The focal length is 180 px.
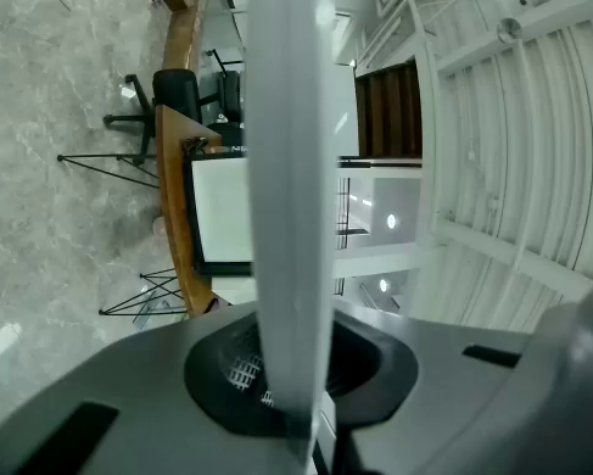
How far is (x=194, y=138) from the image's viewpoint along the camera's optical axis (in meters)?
0.601

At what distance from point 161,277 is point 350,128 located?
7.729 ft

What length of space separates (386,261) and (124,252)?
88.52 inches

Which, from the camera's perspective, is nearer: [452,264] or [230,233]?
[230,233]

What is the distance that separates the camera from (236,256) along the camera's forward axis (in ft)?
2.215

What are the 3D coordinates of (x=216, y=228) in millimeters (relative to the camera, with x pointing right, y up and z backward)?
(-289, 29, -630)

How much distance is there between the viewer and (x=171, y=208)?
0.504 metres

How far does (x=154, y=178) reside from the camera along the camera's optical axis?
4.036 feet

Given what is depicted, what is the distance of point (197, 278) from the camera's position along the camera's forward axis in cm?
68.8

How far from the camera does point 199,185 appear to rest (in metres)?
0.569

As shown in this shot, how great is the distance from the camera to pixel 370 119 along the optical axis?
2113mm

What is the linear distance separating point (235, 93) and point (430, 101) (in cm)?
228.0

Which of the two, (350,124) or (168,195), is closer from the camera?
(168,195)

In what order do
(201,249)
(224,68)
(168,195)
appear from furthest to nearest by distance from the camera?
(224,68) → (201,249) → (168,195)

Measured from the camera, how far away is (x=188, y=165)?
1.766 ft

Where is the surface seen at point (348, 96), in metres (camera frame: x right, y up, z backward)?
(0.614, 1.597, -1.697)

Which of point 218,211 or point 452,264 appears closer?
point 218,211

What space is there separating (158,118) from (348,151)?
1.971 metres

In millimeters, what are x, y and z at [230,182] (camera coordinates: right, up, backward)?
(-223, 184, -579)

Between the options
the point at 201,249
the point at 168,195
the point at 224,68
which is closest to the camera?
the point at 168,195

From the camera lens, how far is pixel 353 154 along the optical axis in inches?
77.31

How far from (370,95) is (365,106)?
0.192m

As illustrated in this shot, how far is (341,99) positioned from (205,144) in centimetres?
181.4
